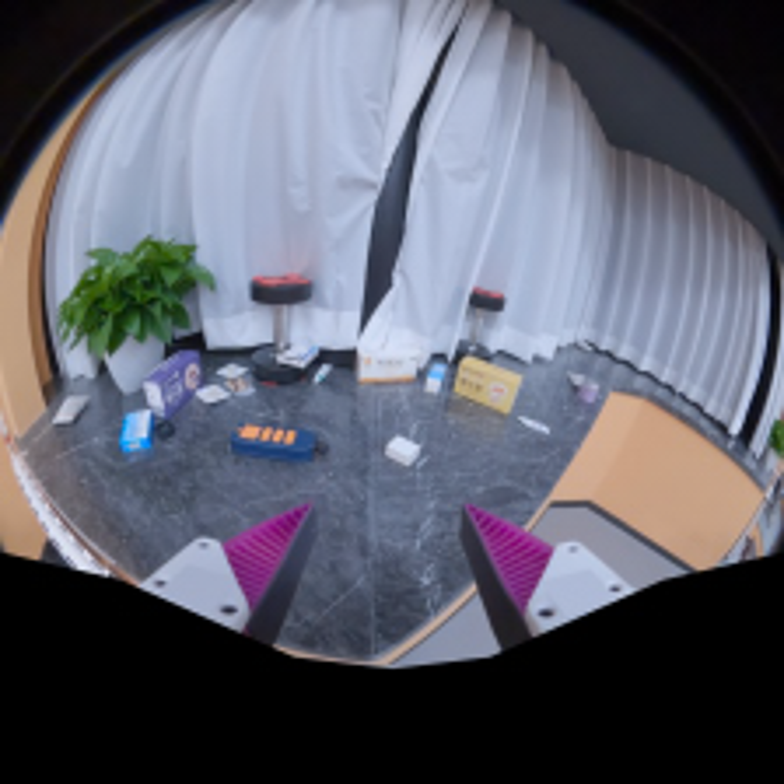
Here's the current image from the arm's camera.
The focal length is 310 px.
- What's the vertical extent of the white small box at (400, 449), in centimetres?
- 2.5 cm.
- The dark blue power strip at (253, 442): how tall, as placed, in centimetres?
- 3.5 cm.
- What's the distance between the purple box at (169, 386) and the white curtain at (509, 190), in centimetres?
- 113.6 cm.
